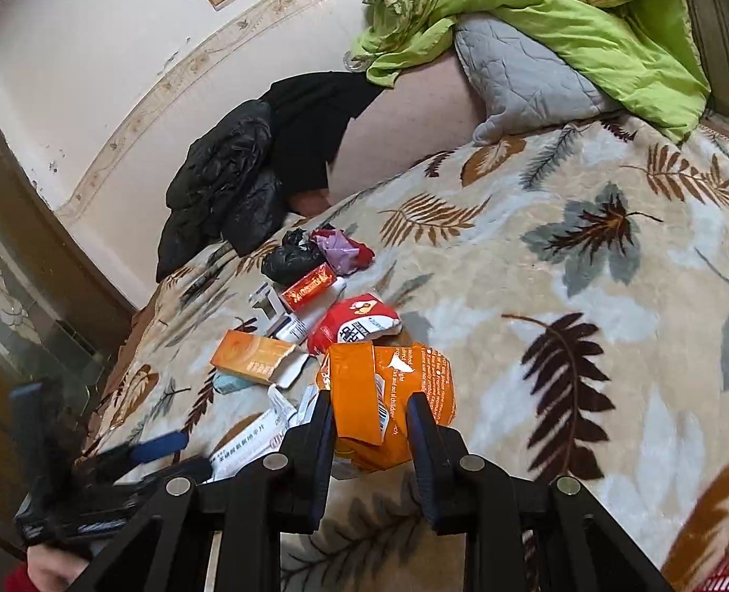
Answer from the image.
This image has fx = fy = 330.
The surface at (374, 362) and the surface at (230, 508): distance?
8.7 centimeters
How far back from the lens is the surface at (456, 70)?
54.9 centimeters
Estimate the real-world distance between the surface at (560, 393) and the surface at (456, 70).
67.0 centimeters
